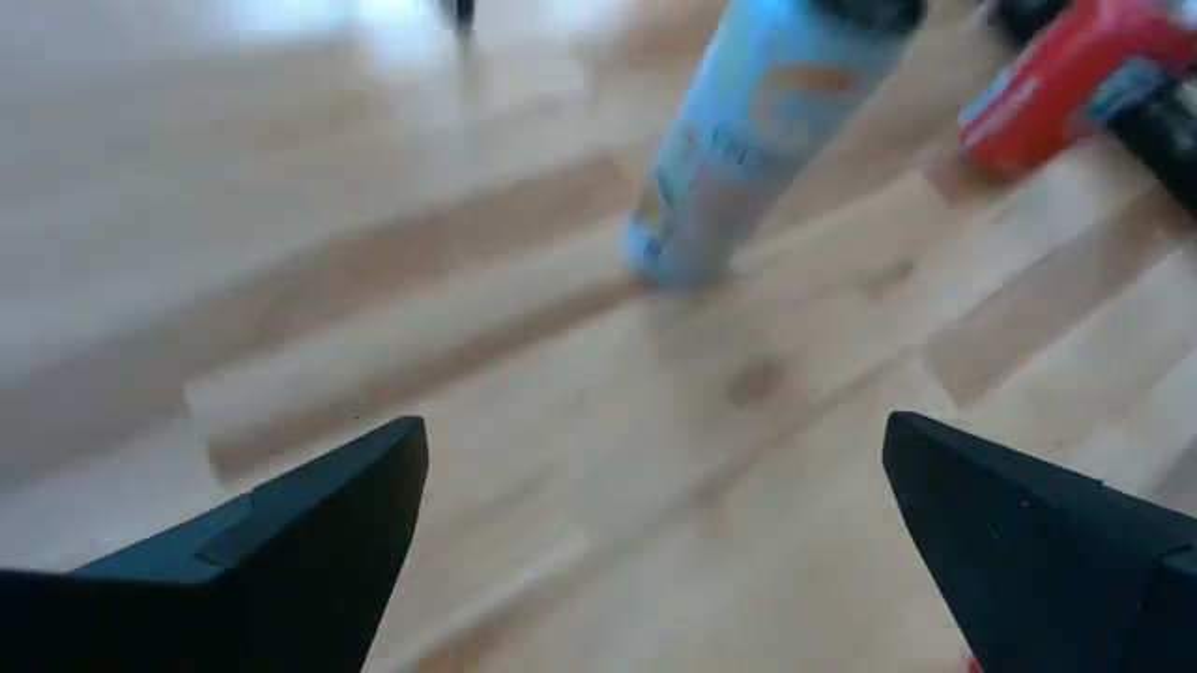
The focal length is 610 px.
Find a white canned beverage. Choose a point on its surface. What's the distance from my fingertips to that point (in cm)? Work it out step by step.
Where the fingertips would meet: pixel (658, 447), depth: about 11.0 cm
White canned beverage: pixel (805, 55), depth: about 18.1 cm
Forward = object depth - fingertip depth = 18.1 - 11.0 = 7.1 cm
Right of the fingertips: about 5.1 cm
Down from the fingertips: about -10.6 cm
Distance = sqrt(forward^2 + right^2 + down^2) = sqrt(7.1^2 + 5.1^2 + (-10.6)^2) = 13.7 cm
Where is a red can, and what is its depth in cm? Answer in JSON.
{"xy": [1115, 47], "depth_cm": 31.7}
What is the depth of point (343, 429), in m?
0.24
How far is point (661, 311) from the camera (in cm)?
30.2
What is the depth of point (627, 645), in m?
0.23
